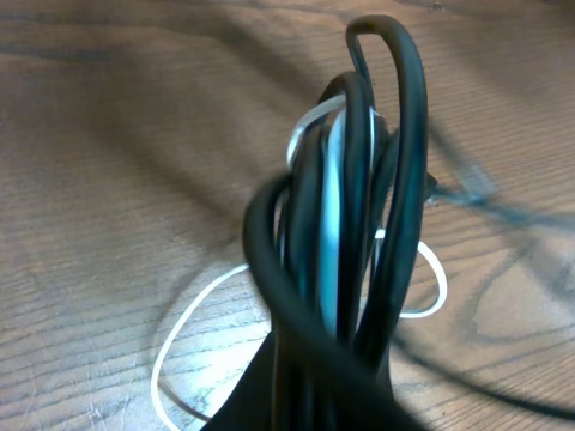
The surface at (92,38) appears at a camera distance of 21 cm.
Depth comparison of the surface at (507,58) and the surface at (278,26): the farther is the surface at (507,58).
In this image, the depth of the surface at (156,50) is roughly 22 cm.
The range from the camera to the surface at (544,137) is 30 cm.
